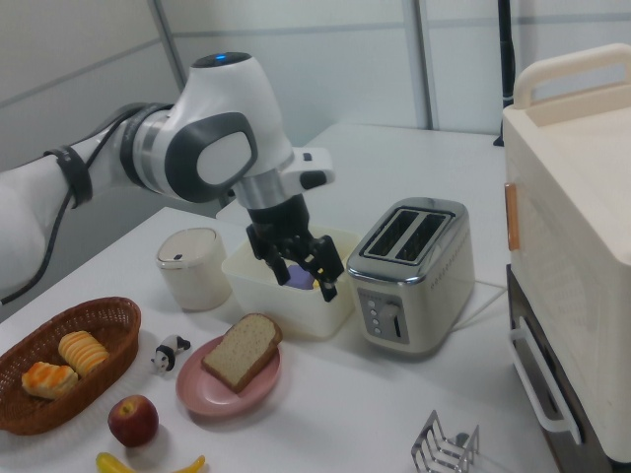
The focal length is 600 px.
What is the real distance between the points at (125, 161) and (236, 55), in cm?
17.2
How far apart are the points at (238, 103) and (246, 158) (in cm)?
6.0
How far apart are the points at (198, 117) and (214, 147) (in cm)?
3.7
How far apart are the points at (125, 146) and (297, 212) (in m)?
0.22
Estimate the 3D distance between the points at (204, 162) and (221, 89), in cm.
8.5
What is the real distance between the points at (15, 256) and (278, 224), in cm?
32.5
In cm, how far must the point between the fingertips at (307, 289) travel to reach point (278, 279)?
4.7
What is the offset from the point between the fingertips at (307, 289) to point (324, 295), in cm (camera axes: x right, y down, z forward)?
2.5, 0.4, -4.4
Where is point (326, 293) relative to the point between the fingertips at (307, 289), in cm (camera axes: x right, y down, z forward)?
2.8, 0.2, -4.3
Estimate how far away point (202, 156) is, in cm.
62.3
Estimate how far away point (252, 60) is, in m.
0.67
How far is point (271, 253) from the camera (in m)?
0.83
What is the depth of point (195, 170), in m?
0.62
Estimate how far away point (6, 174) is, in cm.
56.6
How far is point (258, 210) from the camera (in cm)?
75.9
